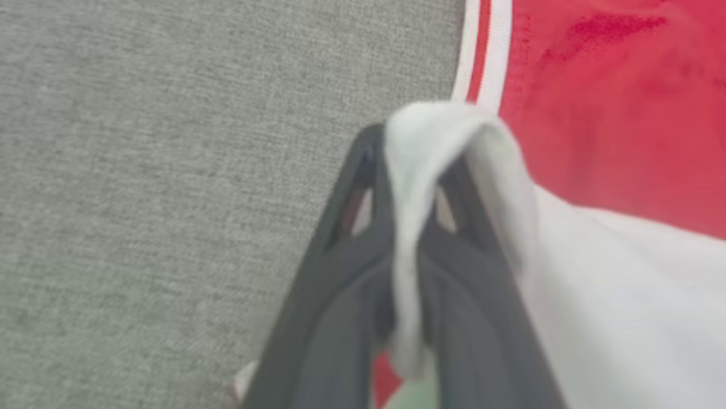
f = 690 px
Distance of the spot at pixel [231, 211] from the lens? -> About 17.1cm.
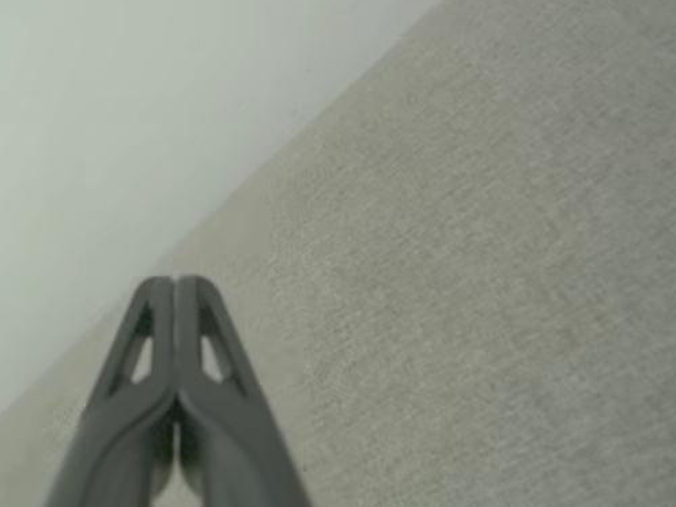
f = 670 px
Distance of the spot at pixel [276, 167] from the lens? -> About 45.5cm.
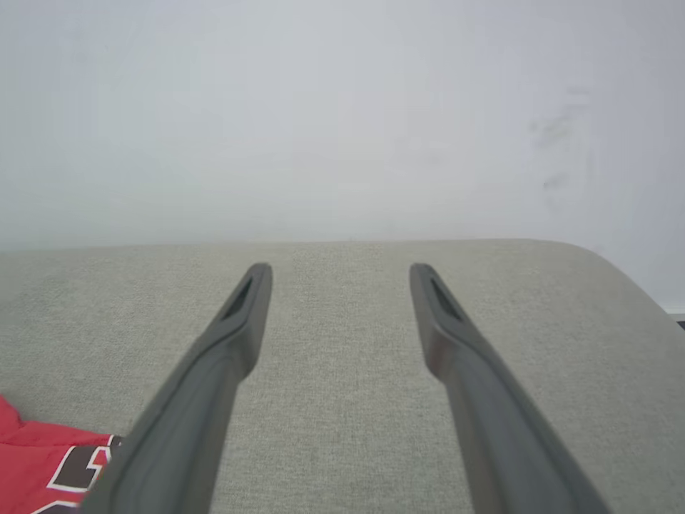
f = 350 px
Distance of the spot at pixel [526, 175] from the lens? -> About 57.5cm.
